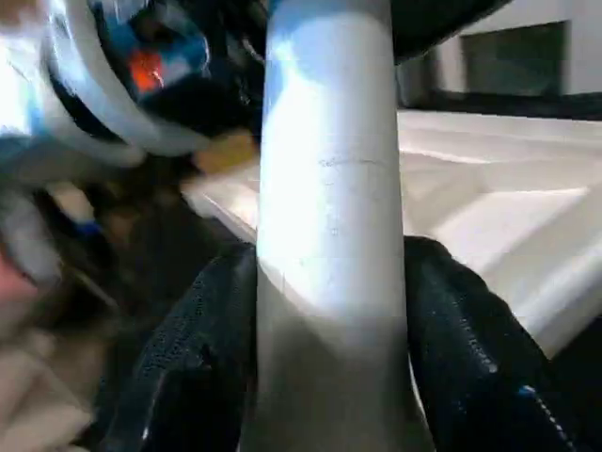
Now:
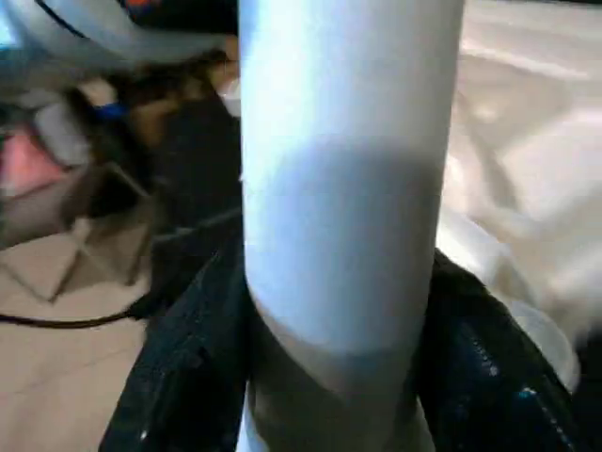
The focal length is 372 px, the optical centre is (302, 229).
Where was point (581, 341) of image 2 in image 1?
hidden
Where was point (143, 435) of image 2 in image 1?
on the gripper
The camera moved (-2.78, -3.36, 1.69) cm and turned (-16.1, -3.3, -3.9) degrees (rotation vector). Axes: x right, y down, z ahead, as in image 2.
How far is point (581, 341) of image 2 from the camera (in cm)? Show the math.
Match in image 1: hidden, so can't triangulate
Depth ≈ 25.0 cm
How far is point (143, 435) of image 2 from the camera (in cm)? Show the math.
Match in image 1: it moves with the camera, so can't triangulate
Depth ≈ 5.4 cm
